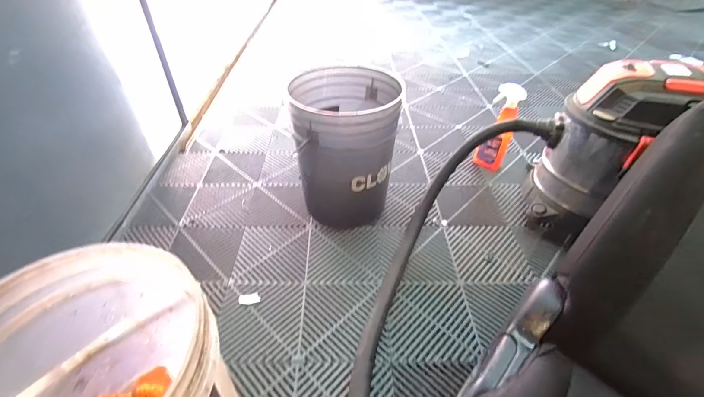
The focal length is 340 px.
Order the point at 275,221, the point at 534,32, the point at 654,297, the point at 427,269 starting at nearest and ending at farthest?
the point at 654,297
the point at 427,269
the point at 275,221
the point at 534,32

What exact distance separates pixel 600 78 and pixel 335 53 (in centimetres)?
172.5

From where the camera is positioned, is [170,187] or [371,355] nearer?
[371,355]

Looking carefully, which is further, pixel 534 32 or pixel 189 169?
pixel 534 32

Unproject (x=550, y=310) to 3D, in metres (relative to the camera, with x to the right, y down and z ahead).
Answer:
(0.303, 0.171, 0.527)

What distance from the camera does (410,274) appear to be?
2.881 feet

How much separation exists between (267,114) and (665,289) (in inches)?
53.91

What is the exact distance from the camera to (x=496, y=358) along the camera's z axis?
20.16 inches

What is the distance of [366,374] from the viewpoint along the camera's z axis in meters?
0.665

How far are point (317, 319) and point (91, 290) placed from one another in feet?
1.482

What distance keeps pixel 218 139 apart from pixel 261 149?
7.67 inches

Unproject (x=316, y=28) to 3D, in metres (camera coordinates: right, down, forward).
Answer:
(-0.273, -1.293, 2.583)

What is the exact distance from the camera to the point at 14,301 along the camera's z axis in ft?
1.453

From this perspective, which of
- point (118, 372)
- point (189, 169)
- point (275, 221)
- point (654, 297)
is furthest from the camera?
point (189, 169)

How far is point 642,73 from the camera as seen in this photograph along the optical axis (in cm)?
75.8

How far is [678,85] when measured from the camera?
0.713 m

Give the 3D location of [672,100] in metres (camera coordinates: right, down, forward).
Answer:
(0.653, -0.199, 0.717)

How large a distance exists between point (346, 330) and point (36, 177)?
4.818ft

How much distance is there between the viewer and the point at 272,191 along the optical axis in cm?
111.9

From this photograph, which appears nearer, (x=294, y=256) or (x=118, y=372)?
(x=118, y=372)

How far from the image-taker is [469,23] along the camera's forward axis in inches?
99.65

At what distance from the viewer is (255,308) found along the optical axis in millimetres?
805

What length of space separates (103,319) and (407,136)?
44.83 inches
